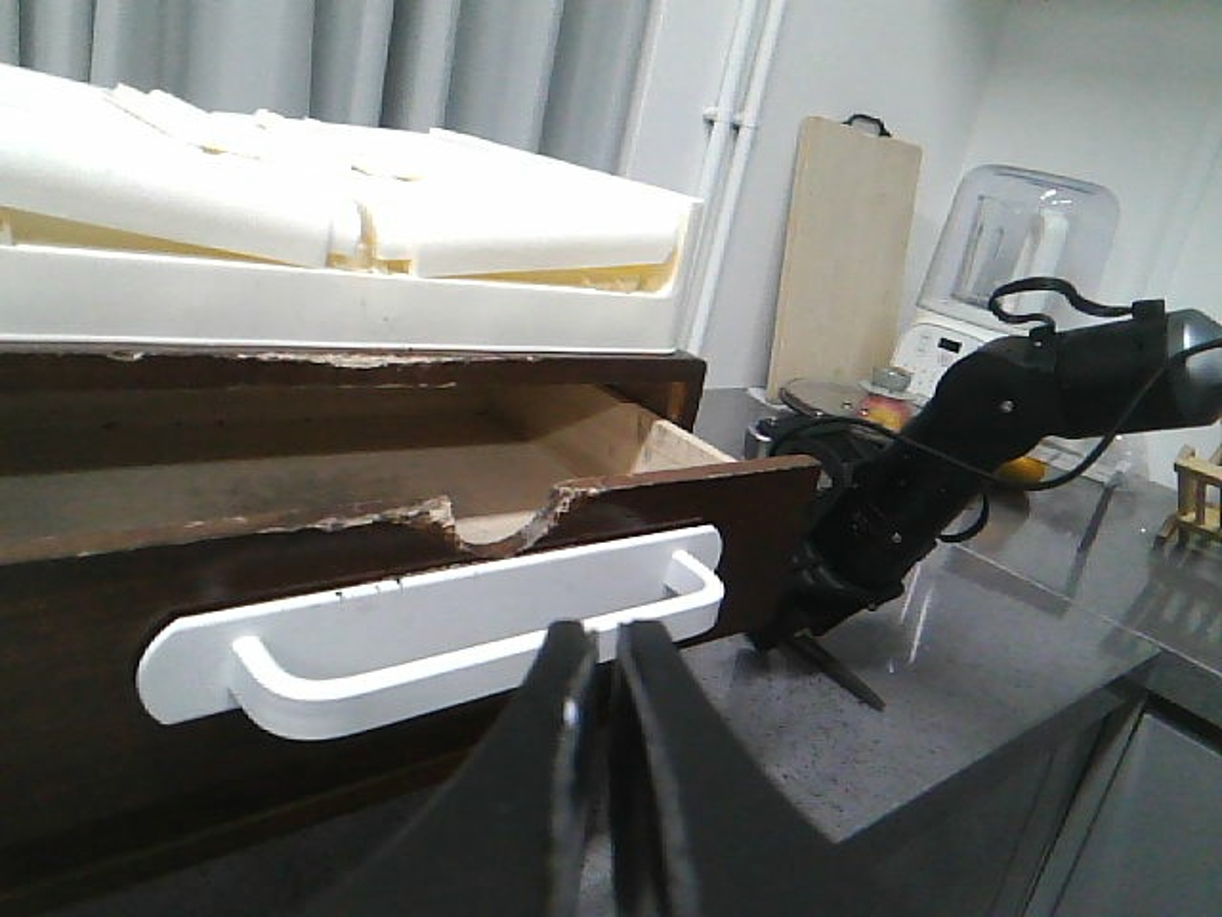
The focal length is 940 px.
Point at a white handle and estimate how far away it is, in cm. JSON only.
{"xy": [337, 663], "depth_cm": 26.8}
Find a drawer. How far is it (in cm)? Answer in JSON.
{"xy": [172, 491], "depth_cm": 39.7}
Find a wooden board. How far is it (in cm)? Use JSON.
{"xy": [854, 176], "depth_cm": 133.9}
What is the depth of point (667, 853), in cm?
6.8
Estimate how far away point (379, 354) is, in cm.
34.8
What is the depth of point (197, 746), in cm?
25.3
